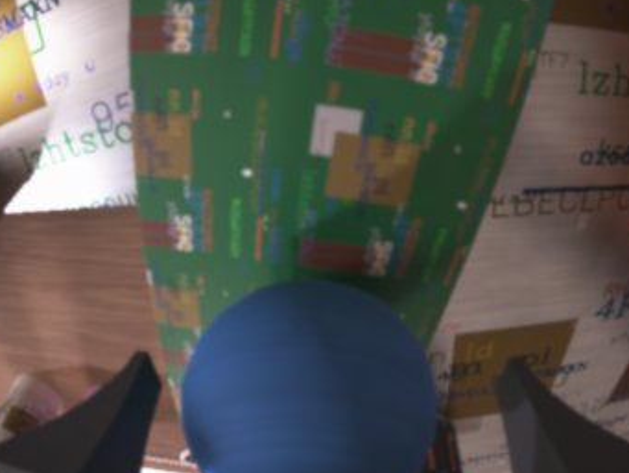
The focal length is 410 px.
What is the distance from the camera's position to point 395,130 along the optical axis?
9.4 cm

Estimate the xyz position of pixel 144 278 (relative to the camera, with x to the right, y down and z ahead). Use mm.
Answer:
(-108, 25, 245)

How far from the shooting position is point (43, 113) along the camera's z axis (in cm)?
18.6

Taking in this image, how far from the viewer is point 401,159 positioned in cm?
9.8

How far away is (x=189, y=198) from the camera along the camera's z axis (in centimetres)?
10.7

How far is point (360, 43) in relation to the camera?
0.083 metres

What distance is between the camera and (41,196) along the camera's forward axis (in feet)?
0.706

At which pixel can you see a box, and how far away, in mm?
(320, 97), 91 mm

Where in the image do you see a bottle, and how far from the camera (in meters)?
(15, 418), 0.284 meters

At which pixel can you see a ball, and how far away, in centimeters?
[308, 405], 7.0 centimeters

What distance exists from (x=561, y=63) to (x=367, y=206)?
0.139 metres

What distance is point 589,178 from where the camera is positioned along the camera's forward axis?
0.622 feet

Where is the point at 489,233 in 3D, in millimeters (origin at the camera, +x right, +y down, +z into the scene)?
(98, -3, 214)

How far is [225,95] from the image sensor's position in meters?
0.091
